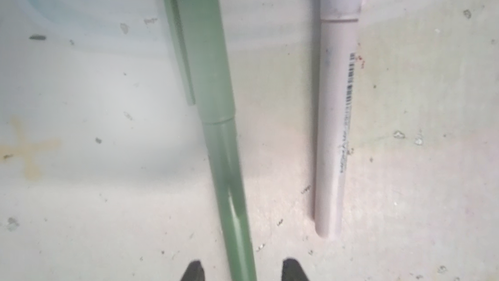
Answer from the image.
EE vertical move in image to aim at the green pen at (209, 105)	Up.
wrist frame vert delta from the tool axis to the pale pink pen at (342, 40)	5.9 centimeters up.
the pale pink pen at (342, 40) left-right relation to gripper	Right.
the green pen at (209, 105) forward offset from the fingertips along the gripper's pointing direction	2.9 centimeters.
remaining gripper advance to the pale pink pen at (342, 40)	3.7 centimeters.
